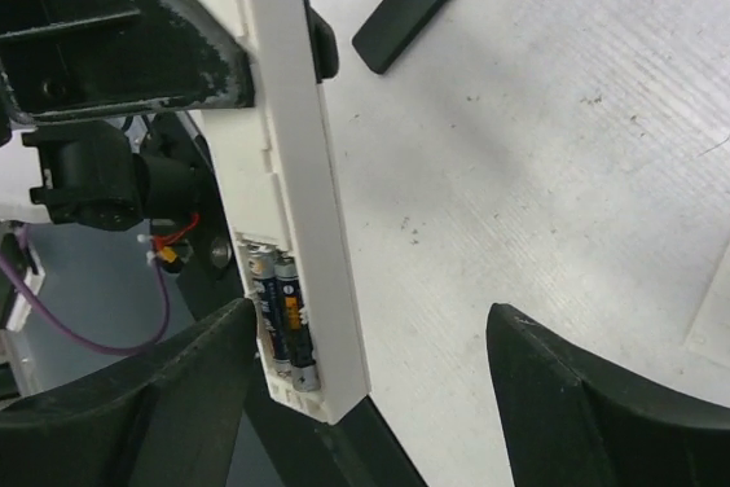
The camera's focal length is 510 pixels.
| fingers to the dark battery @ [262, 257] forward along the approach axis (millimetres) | 10 |
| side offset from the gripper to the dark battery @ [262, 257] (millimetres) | 30 left |
